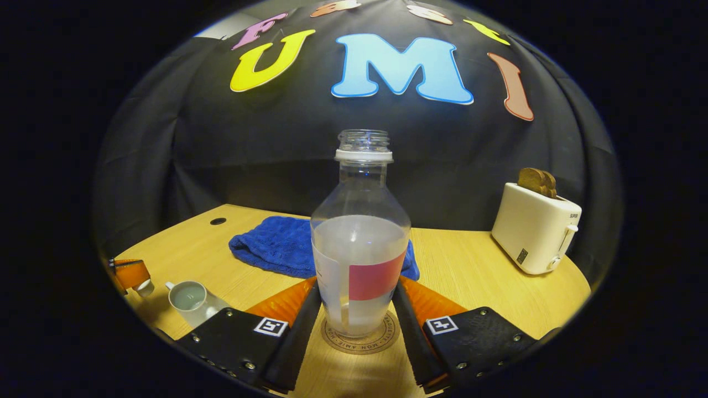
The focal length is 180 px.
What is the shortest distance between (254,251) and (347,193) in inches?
10.69

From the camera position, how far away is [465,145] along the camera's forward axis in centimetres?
35.0

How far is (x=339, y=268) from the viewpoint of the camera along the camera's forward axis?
0.258 feet

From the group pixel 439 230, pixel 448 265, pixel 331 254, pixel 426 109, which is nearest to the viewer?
pixel 331 254

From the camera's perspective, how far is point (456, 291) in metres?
0.203

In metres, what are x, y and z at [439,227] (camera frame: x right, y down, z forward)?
(0.226, 0.072, 0.434)

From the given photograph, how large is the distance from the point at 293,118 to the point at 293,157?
4.99 inches

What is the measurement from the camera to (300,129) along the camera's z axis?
0.424 metres

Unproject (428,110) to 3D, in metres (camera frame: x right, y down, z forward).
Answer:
(0.175, -0.253, 0.343)

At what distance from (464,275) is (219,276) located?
0.421 metres

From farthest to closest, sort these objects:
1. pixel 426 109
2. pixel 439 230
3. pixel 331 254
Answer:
pixel 439 230, pixel 426 109, pixel 331 254

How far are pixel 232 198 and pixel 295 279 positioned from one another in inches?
20.40

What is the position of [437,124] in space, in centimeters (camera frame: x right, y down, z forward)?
(19.7, -21.5, 34.9)

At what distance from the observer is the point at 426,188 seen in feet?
1.343

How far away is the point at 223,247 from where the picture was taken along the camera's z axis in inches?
12.05

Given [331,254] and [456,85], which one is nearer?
[331,254]

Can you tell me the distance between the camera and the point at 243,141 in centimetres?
46.4

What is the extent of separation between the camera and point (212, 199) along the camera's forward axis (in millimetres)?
569

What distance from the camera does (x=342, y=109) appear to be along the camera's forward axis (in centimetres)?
38.5

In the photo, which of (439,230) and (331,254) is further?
(439,230)

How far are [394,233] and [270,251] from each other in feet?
0.869

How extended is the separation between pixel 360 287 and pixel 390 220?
4.2 centimetres

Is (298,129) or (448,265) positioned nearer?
(448,265)
